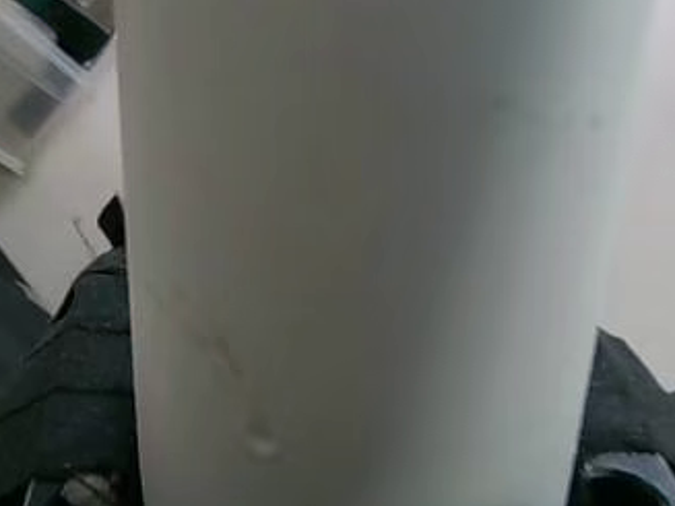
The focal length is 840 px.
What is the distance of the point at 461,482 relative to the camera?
6.6 cm

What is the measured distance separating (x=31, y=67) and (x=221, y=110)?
0.961m

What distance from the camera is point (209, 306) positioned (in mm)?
61

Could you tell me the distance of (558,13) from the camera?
5.4 cm

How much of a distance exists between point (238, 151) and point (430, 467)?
0.027m

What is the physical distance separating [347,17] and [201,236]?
0.062 ft

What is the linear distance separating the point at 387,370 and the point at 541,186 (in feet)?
0.054

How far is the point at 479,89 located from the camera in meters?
0.054

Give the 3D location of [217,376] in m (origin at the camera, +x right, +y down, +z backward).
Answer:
(-0.009, 0.009, -0.063)

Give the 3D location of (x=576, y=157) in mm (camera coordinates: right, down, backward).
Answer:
(16, -7, -59)

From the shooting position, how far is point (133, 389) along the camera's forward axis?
2.74 inches

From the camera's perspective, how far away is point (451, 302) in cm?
5.9

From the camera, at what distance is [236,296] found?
60 mm

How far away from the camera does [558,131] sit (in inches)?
2.25

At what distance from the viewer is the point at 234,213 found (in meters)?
0.058

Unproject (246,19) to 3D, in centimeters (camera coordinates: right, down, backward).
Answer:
(-0.6, -1.5, -5.3)

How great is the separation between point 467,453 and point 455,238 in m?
0.017

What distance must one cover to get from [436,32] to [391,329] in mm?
20
